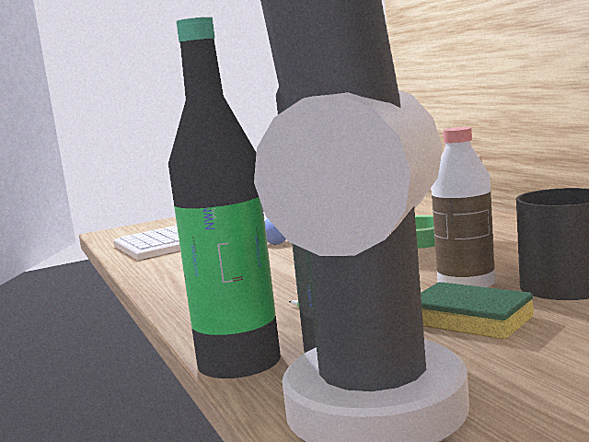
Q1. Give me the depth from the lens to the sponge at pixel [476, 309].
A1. 643 mm.

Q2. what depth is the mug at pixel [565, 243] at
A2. 698 mm.

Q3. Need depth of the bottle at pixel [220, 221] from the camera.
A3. 584 mm.

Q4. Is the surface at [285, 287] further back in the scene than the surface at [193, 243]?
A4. Yes.

